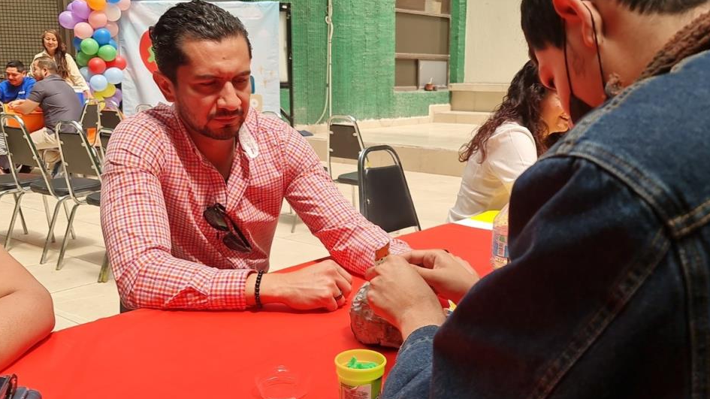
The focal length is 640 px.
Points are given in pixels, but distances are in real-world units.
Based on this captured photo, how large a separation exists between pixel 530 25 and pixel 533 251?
36 centimetres

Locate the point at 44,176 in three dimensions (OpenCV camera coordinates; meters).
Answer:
(-1.94, -0.14, 4.03)

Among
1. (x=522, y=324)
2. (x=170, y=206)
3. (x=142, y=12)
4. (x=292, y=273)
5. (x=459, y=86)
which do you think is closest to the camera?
(x=522, y=324)

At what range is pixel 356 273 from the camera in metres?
1.70

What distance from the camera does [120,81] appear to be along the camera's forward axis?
726 cm

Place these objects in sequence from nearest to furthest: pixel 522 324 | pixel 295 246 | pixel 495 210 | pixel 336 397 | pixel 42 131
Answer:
pixel 522 324
pixel 336 397
pixel 495 210
pixel 295 246
pixel 42 131

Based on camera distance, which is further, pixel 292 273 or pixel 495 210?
pixel 495 210

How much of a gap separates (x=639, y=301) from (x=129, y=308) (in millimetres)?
1362

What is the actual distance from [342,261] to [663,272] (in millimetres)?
1353

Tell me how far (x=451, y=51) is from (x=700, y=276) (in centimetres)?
1167

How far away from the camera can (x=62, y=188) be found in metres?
4.02

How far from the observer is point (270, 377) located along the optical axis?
103 centimetres

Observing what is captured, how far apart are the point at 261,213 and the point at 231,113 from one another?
307 millimetres

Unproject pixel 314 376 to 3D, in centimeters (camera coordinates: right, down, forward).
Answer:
(-7, 29, 106)

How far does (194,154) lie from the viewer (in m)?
1.66

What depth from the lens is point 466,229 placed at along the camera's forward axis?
2.16 metres

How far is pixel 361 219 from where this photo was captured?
180 centimetres

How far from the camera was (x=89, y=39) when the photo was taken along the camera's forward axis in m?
7.03

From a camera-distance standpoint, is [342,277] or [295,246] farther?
[295,246]

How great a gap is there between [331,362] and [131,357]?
0.35m

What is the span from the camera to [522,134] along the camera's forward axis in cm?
249

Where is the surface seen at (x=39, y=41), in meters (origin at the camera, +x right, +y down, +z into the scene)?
(-4.14, -2.07, 8.46)

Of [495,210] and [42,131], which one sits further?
[42,131]
